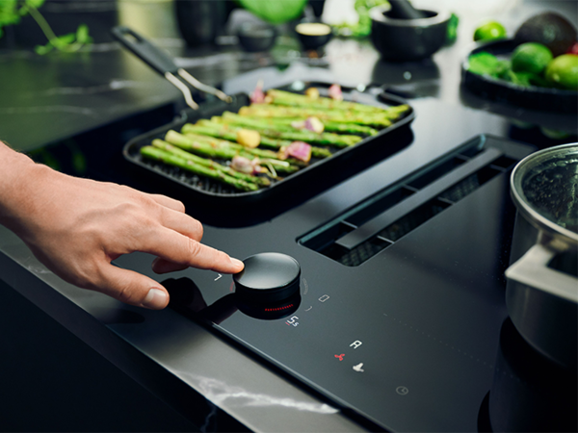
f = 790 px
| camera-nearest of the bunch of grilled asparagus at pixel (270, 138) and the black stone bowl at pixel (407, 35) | The bunch of grilled asparagus. |
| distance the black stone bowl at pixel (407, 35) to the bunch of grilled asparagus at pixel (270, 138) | 397 mm. |
